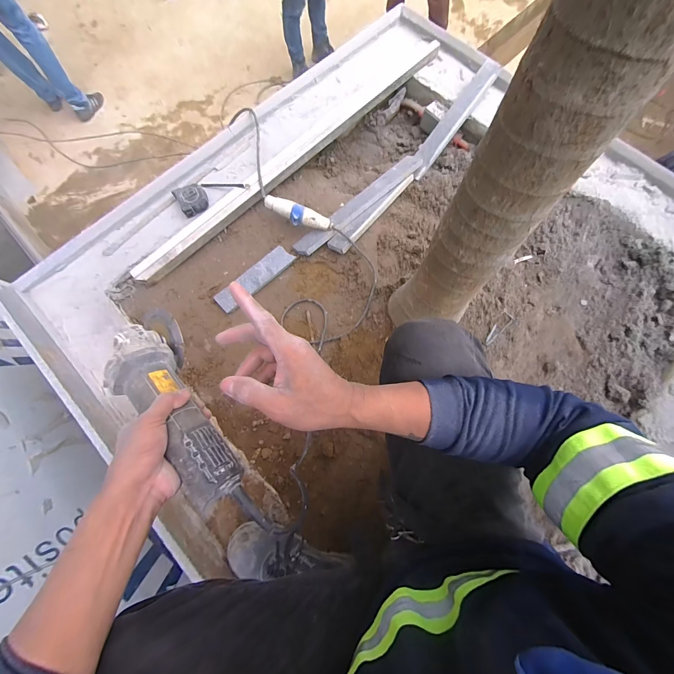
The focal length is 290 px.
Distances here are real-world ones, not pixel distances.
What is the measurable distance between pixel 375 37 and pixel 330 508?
60.97 inches

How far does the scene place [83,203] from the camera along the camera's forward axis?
211.6 centimetres

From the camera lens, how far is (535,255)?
34.24 inches

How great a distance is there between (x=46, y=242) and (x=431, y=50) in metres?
2.580

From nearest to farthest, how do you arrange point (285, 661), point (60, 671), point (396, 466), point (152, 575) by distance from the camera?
point (60, 671), point (285, 661), point (396, 466), point (152, 575)

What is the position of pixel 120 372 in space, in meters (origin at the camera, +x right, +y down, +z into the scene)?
(-0.259, 0.042, 0.347)

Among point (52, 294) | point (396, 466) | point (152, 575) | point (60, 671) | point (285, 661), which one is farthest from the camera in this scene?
point (52, 294)

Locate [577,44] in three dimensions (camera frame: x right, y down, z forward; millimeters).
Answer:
(171, -209, 207)

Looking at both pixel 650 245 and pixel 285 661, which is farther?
pixel 650 245

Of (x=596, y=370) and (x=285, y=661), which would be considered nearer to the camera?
(x=285, y=661)

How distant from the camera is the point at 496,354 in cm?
76.0

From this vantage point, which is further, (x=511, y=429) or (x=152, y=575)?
(x=152, y=575)

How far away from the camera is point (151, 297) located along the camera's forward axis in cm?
82.6

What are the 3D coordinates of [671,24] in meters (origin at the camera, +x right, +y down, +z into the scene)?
(0.208, -0.194, 0.180)

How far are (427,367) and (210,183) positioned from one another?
876 mm

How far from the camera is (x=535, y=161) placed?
0.279m

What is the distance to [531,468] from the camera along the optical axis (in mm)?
295

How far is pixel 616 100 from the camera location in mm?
222

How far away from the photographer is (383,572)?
0.408 metres

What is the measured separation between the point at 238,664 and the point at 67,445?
0.829m

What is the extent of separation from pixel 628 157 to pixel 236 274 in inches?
48.06

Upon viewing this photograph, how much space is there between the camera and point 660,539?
180mm

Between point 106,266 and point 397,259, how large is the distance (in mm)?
830
